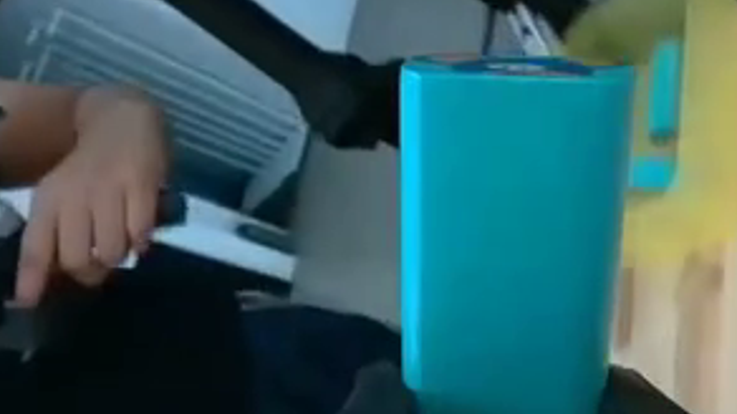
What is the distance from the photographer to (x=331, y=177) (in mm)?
4398

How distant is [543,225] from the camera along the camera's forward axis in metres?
0.087

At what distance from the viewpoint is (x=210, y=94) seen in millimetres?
4623

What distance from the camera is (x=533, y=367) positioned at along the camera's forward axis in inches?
3.63

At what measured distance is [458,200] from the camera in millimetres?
88

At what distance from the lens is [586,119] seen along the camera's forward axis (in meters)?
0.083

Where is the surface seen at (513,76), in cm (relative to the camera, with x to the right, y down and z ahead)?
(1.5, -1.3, 8.3)

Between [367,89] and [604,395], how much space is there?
559 millimetres

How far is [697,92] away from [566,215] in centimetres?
43.8

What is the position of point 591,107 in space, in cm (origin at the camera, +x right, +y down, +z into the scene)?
(2.3, -1.0, 8.3)

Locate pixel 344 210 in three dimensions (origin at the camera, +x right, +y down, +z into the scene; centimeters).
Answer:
(-10.5, 2.3, 405.2)

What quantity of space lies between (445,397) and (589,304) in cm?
2.0

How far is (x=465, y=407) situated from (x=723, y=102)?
45.5 centimetres

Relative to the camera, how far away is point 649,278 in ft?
1.756

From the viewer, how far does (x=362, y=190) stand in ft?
12.888

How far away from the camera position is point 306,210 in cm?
462.0
